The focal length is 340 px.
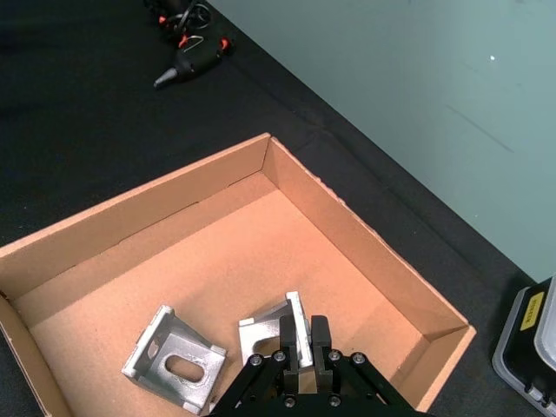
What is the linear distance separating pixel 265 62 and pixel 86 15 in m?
0.205

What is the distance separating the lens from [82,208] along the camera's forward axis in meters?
0.241

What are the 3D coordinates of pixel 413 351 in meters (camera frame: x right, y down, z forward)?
(0.094, 0.098, 0.235)

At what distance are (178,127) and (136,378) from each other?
219 mm

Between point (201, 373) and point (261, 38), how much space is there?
0.806 metres

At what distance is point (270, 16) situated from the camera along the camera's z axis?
767mm

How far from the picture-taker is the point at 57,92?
30.0 centimetres

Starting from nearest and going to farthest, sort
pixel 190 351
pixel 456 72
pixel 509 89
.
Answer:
1. pixel 190 351
2. pixel 509 89
3. pixel 456 72

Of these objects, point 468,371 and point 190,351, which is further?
point 468,371

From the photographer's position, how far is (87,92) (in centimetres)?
30.8

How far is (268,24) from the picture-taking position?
30.79 inches

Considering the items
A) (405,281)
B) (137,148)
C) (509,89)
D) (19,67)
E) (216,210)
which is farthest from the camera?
(509,89)

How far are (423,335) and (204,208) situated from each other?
186 millimetres

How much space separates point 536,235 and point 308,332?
0.558m

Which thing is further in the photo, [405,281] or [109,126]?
[109,126]

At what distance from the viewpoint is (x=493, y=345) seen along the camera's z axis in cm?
25.5

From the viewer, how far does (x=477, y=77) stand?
507 mm

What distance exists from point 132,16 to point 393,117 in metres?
0.462

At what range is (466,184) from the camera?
1.942 ft

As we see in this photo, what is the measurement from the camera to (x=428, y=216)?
0.317 m

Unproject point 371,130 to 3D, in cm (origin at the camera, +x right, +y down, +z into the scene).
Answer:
(19.1, -16.0, 69.4)

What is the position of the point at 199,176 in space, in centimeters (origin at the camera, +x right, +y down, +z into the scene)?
(-5.5, -2.3, 24.3)
